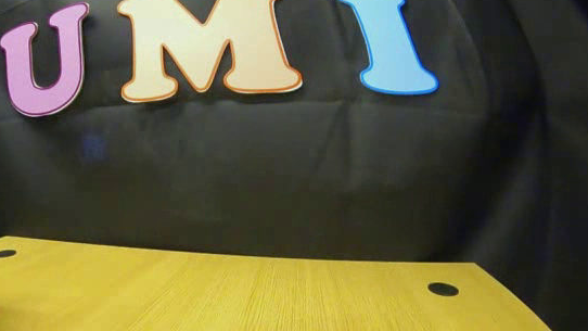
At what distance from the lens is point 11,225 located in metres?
0.68

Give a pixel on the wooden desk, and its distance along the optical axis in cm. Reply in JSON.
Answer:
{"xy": [202, 315], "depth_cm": 38.1}

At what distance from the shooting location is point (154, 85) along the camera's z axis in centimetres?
64.5

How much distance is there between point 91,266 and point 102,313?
0.712 ft

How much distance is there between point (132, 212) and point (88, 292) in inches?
11.14

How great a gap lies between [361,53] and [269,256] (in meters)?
0.49

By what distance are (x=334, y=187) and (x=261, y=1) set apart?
43.5 cm

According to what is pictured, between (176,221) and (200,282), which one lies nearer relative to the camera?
(200,282)

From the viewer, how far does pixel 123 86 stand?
0.65m

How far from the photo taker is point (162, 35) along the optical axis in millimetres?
641

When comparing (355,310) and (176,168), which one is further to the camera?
(176,168)

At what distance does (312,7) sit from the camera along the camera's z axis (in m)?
0.65

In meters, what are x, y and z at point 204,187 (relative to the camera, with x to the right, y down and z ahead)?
(-0.175, 0.048, 0.654)

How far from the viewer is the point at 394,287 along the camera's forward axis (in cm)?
53.1

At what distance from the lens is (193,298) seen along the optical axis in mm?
430

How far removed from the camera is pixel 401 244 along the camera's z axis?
0.66 metres

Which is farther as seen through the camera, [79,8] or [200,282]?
[79,8]

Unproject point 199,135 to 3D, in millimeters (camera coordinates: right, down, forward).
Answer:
(-180, -67, 648)
